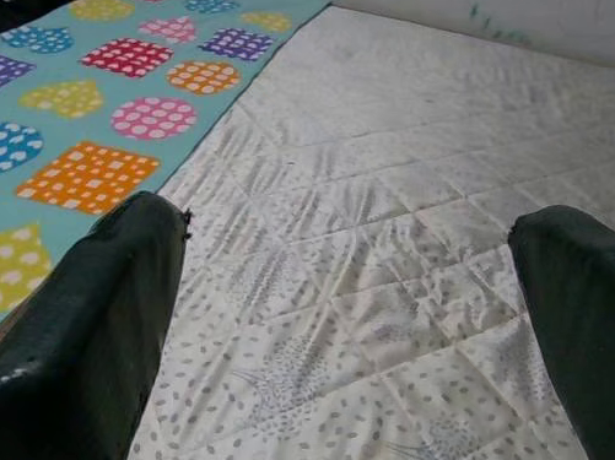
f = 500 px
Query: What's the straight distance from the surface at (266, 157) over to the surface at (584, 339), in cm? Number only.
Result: 66.1
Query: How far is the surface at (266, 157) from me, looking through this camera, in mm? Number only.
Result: 721
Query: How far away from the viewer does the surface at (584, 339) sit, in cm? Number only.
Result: 7.9
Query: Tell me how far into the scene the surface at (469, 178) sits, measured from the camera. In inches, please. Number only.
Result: 29.1
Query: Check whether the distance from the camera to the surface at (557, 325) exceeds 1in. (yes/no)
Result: Yes
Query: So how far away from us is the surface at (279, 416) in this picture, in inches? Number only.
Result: 17.1
